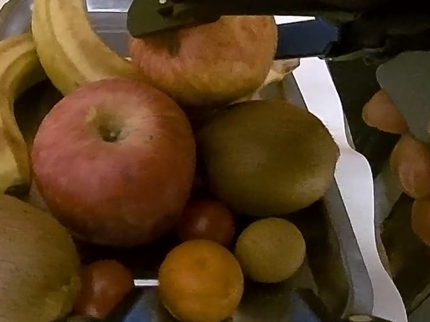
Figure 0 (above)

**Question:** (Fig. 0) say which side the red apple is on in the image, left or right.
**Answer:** left

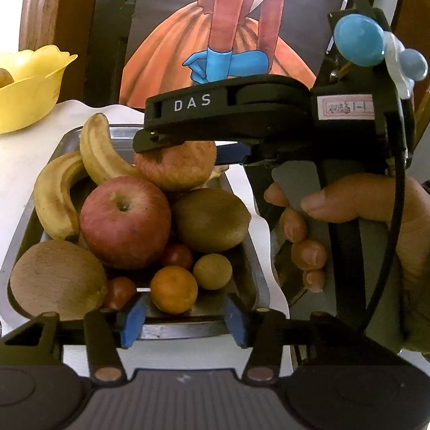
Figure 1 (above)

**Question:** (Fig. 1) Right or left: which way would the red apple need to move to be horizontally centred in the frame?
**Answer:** right

